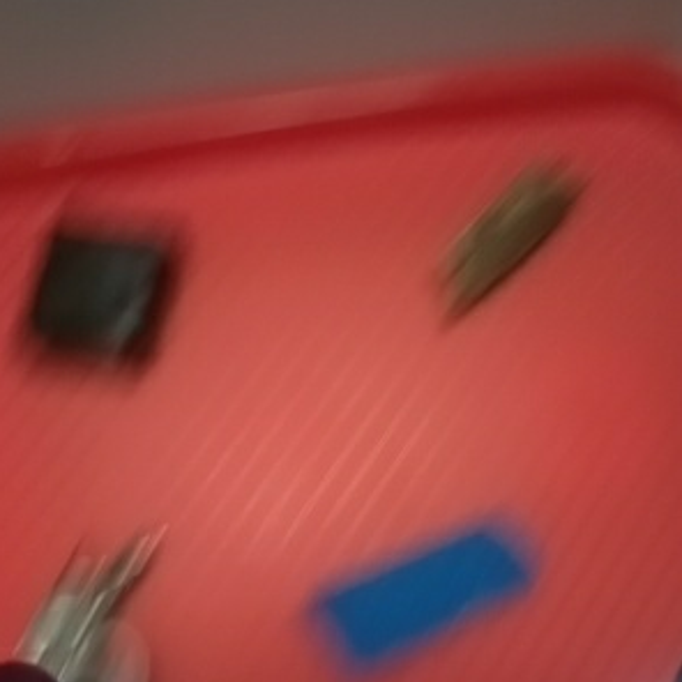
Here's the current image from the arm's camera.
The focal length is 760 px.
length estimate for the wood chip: 6.5 centimeters
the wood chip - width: 2.3 centimeters
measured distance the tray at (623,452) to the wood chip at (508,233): 8.8 centimeters
